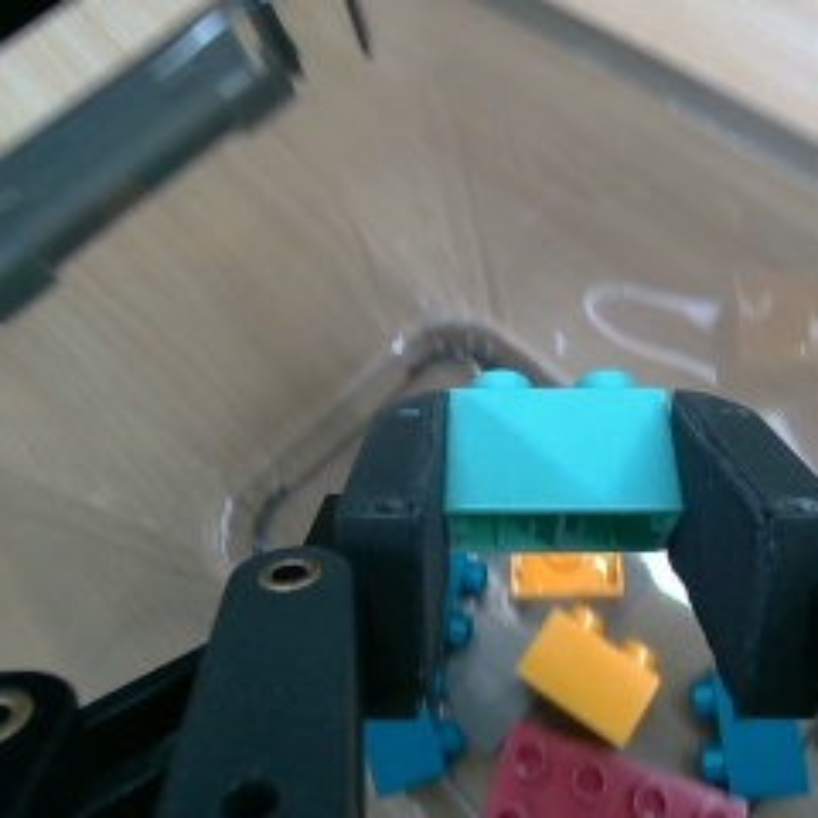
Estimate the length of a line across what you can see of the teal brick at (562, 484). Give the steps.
Actual size ≈ 2.3 cm
Endpoints: (562, 390), (562, 550)
Size in pixels = 550 - 390 = 160 px
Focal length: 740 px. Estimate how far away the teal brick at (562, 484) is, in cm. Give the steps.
Depth = focal length * actual size / size in pixels = 740 * 2.3 / 160 = 10.6 cm
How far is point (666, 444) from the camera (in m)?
0.10
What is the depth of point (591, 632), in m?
0.19
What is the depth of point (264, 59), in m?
0.18
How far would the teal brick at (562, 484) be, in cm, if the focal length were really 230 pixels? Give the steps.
Depth = focal length * actual size / size in pixels = 230 * 2.3 / 160 = 3.3 cm
